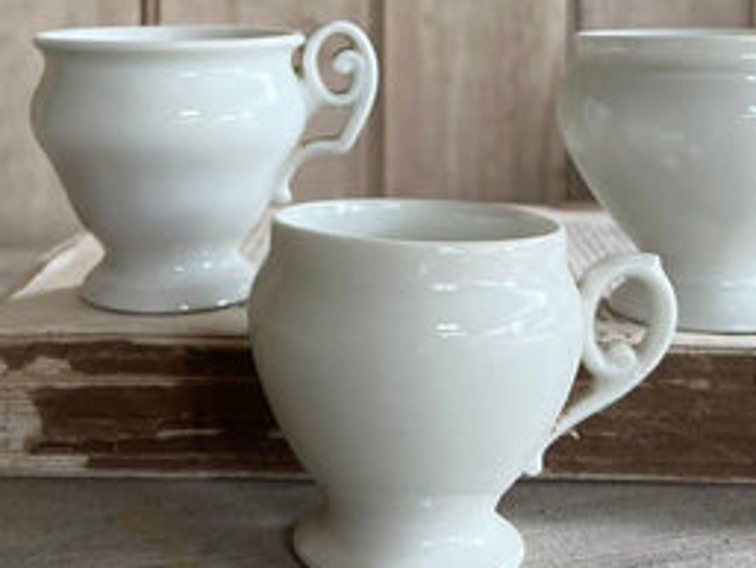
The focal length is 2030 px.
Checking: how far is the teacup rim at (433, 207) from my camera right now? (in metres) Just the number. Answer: 0.507
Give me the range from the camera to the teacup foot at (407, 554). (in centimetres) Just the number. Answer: 46.8
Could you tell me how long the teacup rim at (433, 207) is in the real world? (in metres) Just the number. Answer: 0.070
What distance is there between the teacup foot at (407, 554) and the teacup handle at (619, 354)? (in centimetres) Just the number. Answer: 7.5
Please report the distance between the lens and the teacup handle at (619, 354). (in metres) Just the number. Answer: 0.503
